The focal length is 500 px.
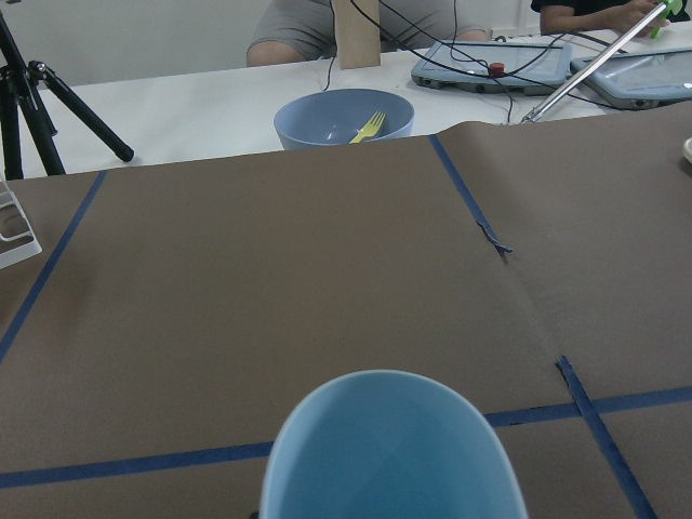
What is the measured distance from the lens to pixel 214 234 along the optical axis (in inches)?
19.02

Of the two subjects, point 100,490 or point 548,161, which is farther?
point 548,161

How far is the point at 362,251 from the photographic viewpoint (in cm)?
44.7

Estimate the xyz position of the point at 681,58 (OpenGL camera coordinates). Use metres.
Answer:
(0.654, 0.397, -0.975)

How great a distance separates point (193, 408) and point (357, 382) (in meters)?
0.185

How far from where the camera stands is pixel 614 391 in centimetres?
31.9

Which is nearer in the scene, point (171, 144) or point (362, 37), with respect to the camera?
point (171, 144)

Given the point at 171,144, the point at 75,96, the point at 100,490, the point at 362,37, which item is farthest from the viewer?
the point at 362,37

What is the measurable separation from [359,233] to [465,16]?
1068mm

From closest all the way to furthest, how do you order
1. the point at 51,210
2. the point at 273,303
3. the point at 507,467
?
the point at 507,467 → the point at 273,303 → the point at 51,210

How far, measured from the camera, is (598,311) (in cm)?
37.2

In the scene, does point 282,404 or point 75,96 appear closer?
point 282,404

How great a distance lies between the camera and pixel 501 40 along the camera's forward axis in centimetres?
115.7

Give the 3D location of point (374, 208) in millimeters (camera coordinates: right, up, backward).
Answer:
(28, 54, -500)

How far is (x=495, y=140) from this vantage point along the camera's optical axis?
0.592 metres

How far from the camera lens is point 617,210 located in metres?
0.471

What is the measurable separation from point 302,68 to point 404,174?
72.6 centimetres

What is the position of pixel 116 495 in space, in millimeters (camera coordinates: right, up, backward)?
(-132, -134, -287)

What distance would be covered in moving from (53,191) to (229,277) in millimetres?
283

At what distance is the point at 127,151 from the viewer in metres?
0.832

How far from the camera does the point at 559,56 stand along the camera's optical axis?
40.10 inches

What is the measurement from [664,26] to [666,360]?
3.893 feet

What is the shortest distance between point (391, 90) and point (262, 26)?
0.496m
